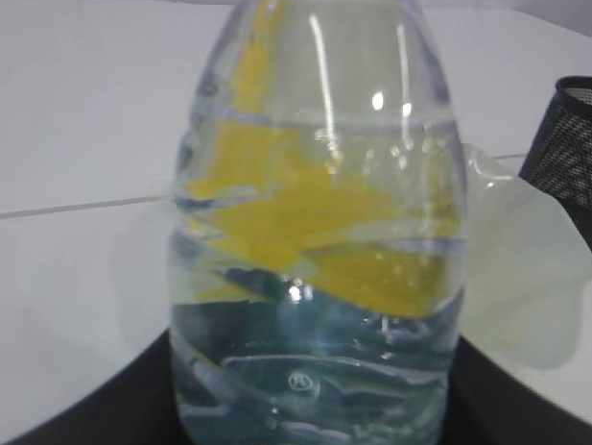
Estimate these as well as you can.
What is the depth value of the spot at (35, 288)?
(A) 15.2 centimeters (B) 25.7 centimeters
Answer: B
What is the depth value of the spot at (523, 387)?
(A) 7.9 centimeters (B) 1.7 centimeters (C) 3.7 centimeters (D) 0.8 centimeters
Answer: A
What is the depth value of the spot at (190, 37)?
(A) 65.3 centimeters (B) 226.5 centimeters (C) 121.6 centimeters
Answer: A
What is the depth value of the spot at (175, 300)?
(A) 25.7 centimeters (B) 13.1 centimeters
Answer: A
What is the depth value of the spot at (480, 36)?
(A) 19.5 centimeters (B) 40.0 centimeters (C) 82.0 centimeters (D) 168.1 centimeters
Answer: C
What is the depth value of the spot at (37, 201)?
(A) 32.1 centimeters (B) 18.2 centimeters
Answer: A
